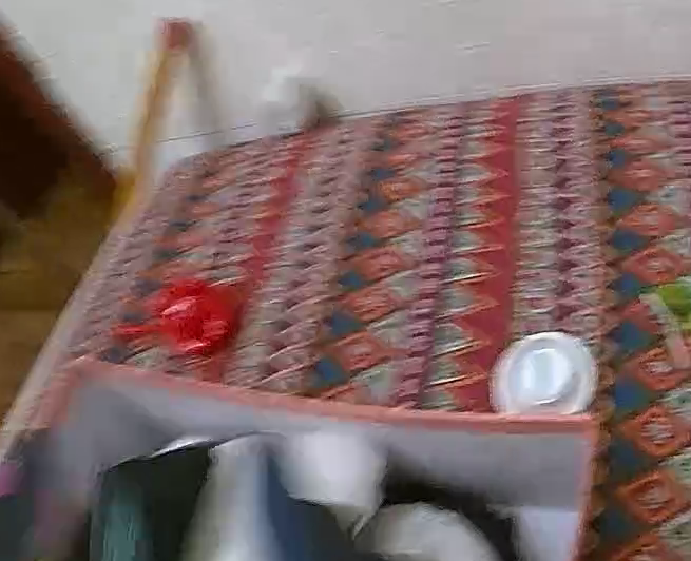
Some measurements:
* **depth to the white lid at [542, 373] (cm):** 36.8
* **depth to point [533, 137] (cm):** 49.5
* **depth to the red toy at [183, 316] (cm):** 47.4
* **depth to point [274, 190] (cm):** 56.9
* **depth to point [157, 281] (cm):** 53.6
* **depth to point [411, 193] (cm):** 50.3
